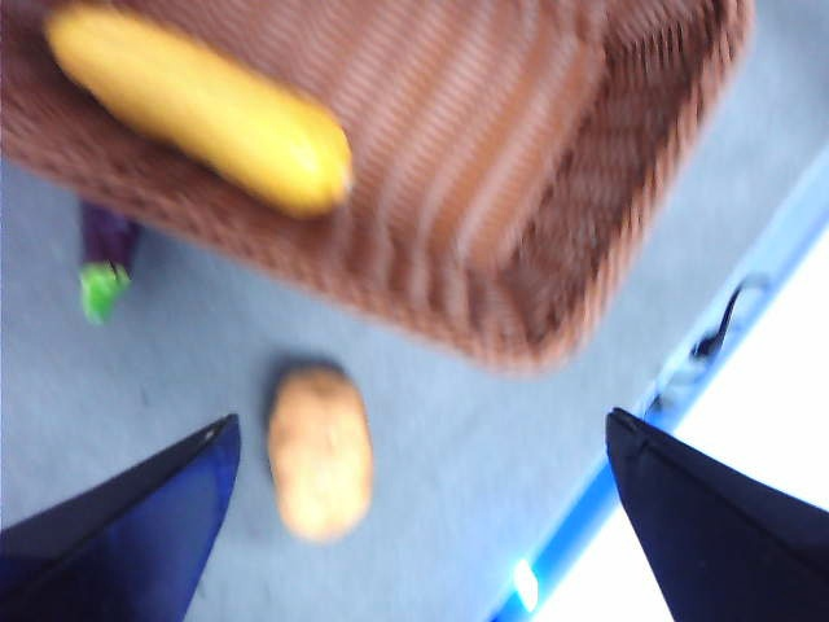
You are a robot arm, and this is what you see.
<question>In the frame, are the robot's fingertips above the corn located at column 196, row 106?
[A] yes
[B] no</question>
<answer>[B] no</answer>
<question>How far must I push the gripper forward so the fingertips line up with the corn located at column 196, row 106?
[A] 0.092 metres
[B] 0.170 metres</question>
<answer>[B] 0.170 metres</answer>
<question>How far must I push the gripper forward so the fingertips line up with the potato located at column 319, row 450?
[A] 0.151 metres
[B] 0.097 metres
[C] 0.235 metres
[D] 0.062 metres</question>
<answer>[A] 0.151 metres</answer>
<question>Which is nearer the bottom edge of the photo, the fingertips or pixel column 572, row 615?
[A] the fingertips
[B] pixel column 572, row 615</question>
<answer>[B] pixel column 572, row 615</answer>
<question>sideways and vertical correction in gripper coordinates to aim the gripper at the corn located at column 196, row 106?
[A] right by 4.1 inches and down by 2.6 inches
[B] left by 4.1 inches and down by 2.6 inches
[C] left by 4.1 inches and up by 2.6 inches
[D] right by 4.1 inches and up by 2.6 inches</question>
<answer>[C] left by 4.1 inches and up by 2.6 inches</answer>
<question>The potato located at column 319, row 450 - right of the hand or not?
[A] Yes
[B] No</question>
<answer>[B] No</answer>
